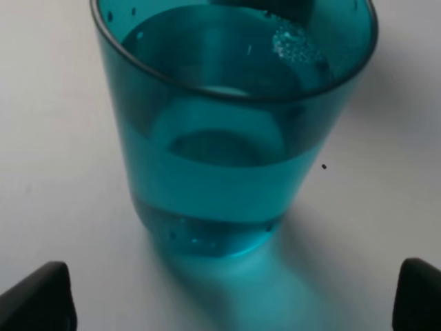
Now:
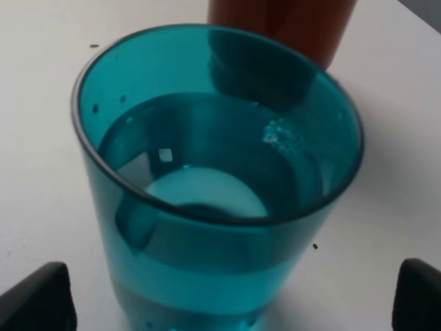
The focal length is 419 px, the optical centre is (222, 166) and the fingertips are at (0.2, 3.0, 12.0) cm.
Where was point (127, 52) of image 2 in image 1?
out of view
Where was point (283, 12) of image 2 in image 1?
out of view
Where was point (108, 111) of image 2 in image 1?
[122, 22]
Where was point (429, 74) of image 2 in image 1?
out of view
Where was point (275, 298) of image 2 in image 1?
[289, 209]
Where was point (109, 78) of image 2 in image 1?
out of view
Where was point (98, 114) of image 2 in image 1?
[113, 23]
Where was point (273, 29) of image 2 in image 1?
out of view
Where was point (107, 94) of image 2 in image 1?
[119, 4]
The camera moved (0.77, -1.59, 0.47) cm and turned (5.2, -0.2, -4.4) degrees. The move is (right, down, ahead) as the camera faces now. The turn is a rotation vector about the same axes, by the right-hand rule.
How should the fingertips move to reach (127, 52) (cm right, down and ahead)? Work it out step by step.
In image 1: out of view, so can't triangulate
Estimated depth ≈ 11.7 cm
Right of the camera = (x - centre x) * depth / focal length = (127 - 222) * 11.7 / 419 = -2.7 cm
Down from the camera = (y - centre y) * depth / focal length = (52 - 166) * 11.7 / 419 = -3.2 cm
Offset = (right, down, depth) - fingertips = (-2.7, -3.2, 11.7) - (0.2, 3.0, 12.0) = (-2.9, -6.2, -0.3) cm
Between the fingers? no
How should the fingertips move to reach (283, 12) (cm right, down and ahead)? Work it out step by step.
In image 1: out of view, so can't triangulate
Estimated depth ≈ 19.8 cm
Right of the camera = (x - centre x) * depth / focal length = (283 - 222) * 19.8 / 419 = 2.9 cm
Down from the camera = (y - centre y) * depth / focal length = (12 - 166) * 19.8 / 419 = -7.3 cm
Offset = (right, down, depth) - fingertips = (2.9, -7.3, 19.8) - (0.2, 3.0, 12.0) = (2.7, -10.3, 7.8) cm
Between the fingers? no
